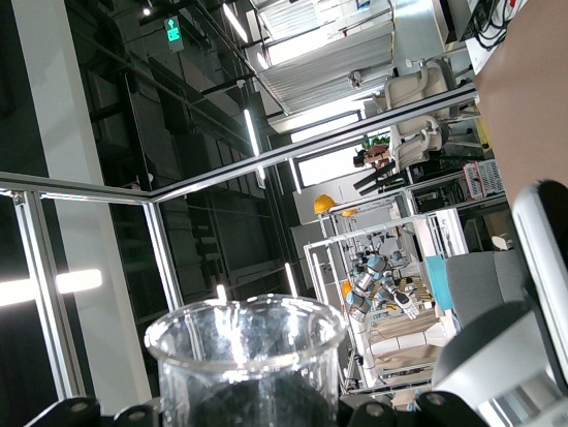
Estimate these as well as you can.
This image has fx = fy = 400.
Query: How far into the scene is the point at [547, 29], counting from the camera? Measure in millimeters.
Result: The depth is 726 millimetres.
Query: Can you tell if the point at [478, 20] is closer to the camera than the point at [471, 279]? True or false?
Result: True.
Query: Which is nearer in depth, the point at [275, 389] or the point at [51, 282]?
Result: Closer: the point at [275, 389]
